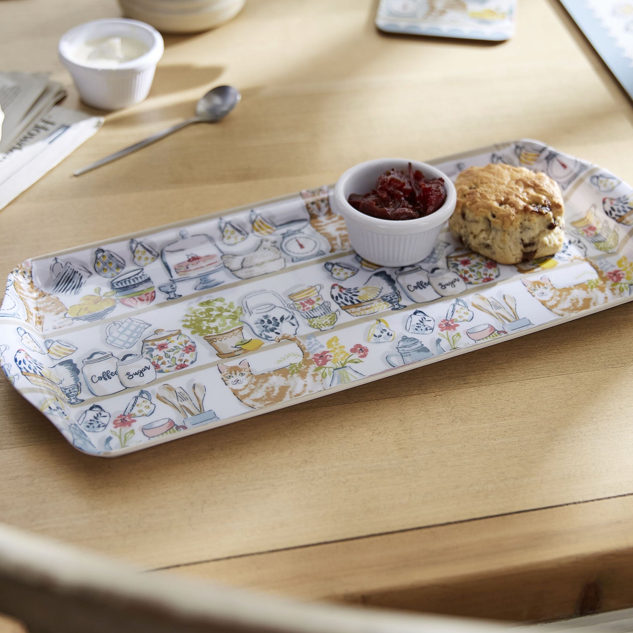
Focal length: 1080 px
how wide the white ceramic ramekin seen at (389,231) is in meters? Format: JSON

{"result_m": 0.062}

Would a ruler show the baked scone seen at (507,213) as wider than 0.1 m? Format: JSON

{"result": false}

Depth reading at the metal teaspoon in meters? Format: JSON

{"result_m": 0.710}

